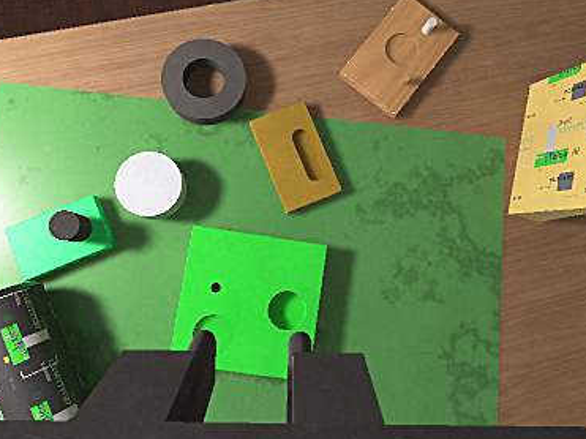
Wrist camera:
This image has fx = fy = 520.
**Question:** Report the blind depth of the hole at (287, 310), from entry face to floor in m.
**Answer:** 0.011

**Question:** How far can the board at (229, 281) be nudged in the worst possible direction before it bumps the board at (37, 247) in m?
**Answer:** 0.055

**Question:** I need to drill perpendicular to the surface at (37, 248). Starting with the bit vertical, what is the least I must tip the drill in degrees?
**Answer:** 0

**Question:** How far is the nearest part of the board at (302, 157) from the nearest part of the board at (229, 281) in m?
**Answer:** 0.020

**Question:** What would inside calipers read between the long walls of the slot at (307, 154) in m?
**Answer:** 0.014

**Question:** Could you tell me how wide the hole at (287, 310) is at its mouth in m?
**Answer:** 0.028

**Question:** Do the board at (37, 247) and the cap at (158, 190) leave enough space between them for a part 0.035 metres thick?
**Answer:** no

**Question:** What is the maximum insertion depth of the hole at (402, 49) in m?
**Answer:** 0.003

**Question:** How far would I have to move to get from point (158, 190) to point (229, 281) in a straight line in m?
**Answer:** 0.084

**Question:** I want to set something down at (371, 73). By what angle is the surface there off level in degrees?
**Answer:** 0

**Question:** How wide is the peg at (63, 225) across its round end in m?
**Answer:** 0.020

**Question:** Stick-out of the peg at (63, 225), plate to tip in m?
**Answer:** 0.028

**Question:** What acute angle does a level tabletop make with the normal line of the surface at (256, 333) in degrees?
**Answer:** 90

